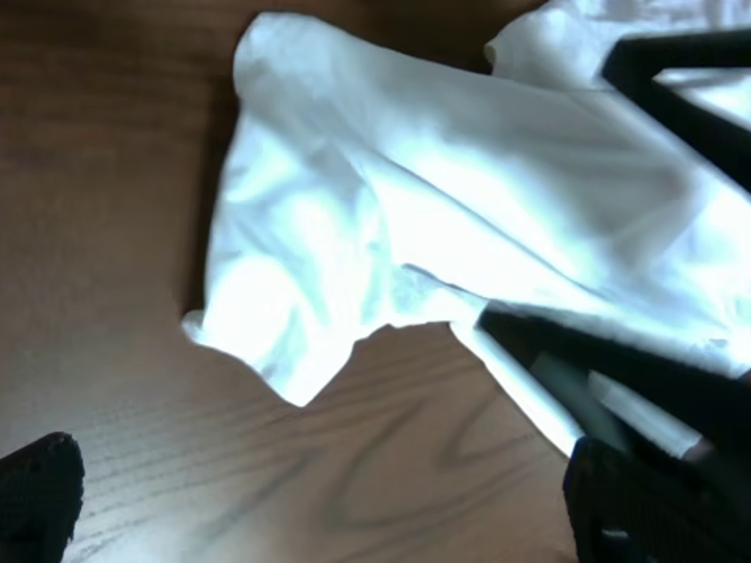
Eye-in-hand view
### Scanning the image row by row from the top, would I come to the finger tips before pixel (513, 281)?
Nope.

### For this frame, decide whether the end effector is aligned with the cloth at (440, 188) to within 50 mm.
nope

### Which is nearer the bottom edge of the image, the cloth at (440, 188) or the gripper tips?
The gripper tips are closer to the bottom edge than the cloth at (440, 188).

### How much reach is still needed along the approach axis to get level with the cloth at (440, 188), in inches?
The forward distance from the fingertips along the gripper's pointing direction to the cloth at (440, 188) is 9.8 in.

